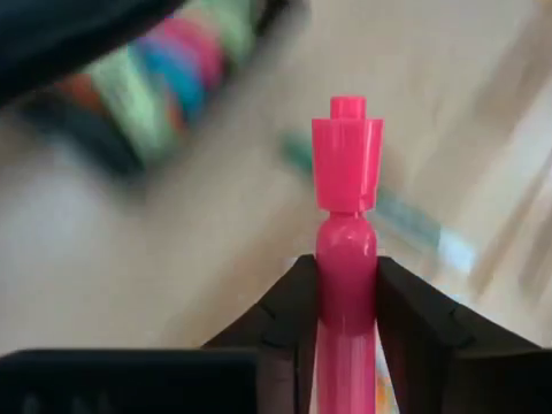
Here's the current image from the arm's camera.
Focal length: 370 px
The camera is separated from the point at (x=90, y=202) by 7 in.
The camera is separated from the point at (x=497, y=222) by 9 in.
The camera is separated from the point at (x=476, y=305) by 9 in.
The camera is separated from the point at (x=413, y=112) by 9 in.
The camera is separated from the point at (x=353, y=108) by 4 in.
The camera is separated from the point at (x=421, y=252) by 8 in.
